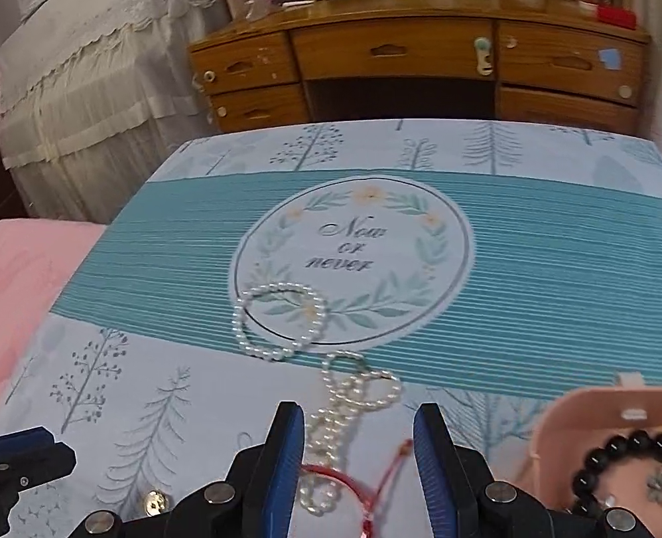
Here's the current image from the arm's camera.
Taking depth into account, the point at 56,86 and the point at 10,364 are 125.6 cm apart.
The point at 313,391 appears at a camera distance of 24.7 cm.
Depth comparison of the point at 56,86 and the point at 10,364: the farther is the point at 56,86.
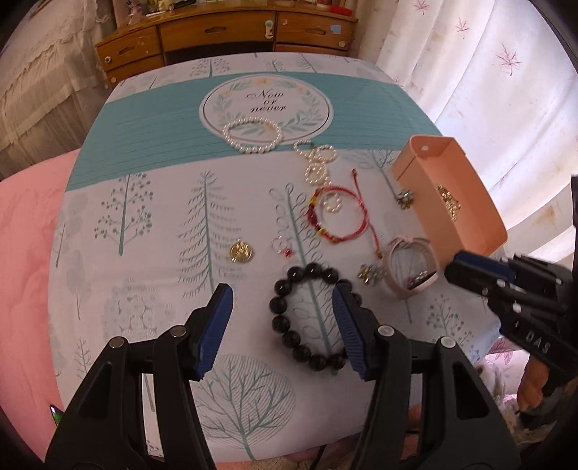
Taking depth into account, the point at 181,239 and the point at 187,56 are 96.6 cm apart.
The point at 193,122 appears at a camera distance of 27.2 cm.
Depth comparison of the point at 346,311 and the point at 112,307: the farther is the point at 112,307.
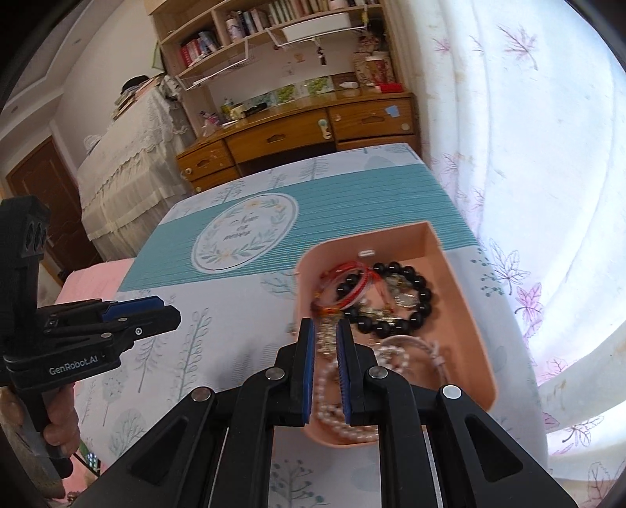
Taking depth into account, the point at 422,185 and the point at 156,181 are 132.7 cm apart.
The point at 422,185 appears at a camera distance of 34.6 cm.
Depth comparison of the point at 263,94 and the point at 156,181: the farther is the point at 263,94.
